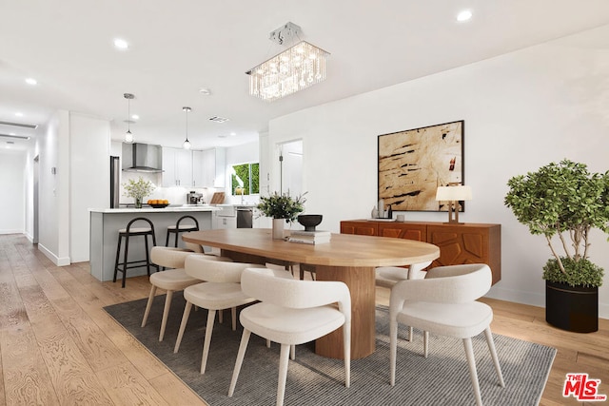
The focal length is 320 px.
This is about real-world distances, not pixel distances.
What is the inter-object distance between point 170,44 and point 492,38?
3.05m

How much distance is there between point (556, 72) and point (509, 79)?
38 cm

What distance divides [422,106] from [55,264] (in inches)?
242

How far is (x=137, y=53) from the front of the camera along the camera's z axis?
325cm

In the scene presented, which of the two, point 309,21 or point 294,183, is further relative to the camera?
point 294,183

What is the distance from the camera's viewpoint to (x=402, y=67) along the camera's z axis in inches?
143

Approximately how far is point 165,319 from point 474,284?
2028mm

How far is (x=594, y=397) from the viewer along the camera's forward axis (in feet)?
5.51

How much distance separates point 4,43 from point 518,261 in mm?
5499

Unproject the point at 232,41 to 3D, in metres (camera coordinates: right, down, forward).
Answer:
(-0.68, -1.54, 3.03)

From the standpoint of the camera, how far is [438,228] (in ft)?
10.9

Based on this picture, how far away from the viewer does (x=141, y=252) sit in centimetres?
454

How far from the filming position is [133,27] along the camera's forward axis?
2.77 m

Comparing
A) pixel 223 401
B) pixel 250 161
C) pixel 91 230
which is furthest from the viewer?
pixel 250 161

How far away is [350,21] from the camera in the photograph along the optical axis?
2.70m

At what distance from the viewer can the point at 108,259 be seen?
166 inches

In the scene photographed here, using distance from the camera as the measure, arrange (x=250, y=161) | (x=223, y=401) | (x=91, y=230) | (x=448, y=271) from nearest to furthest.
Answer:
(x=223, y=401) → (x=448, y=271) → (x=91, y=230) → (x=250, y=161)

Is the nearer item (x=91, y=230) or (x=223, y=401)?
(x=223, y=401)

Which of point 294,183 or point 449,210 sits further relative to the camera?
point 294,183

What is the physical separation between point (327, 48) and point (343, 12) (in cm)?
58

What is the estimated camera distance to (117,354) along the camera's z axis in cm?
215

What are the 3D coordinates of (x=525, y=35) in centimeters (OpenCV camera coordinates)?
(205, -155, 295)

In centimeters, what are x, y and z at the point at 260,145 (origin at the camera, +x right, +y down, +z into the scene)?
(-97, -127, 697)
